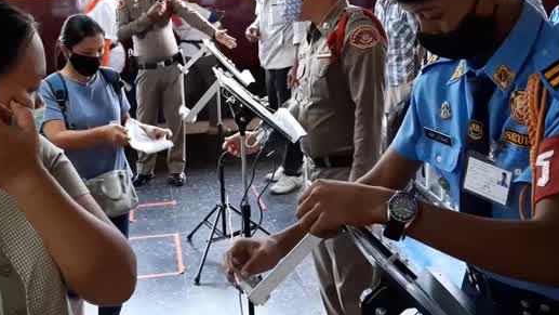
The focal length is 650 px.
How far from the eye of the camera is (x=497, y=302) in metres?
1.47

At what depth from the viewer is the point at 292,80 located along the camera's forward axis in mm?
3257

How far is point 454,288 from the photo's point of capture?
1.38 meters

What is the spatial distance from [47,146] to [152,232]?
324 cm

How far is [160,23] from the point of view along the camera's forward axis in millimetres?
5349

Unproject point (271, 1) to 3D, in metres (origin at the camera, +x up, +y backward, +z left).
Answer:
(1.39, -5.75, 0.07)

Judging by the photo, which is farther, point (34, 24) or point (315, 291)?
point (315, 291)

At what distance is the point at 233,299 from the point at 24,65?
107 inches

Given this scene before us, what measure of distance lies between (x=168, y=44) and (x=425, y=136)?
4.08m

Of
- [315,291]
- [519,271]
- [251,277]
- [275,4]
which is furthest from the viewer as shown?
[275,4]

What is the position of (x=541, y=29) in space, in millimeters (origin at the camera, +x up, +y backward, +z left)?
(257, -1333, -523)

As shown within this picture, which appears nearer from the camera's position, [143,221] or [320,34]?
[320,34]

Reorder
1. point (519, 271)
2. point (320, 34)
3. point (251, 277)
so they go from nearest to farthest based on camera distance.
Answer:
1. point (519, 271)
2. point (251, 277)
3. point (320, 34)

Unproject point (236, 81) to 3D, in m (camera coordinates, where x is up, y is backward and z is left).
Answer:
(0.37, -3.13, 0.21)

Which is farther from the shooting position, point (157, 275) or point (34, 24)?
point (157, 275)

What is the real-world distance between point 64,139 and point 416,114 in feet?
5.50

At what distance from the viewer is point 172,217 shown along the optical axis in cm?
492

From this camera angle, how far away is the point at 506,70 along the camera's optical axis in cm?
136

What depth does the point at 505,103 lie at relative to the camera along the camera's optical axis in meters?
1.39

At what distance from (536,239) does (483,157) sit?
0.31 metres

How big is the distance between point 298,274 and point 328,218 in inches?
115

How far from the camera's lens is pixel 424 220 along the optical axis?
1170 millimetres

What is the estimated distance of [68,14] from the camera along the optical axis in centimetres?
628
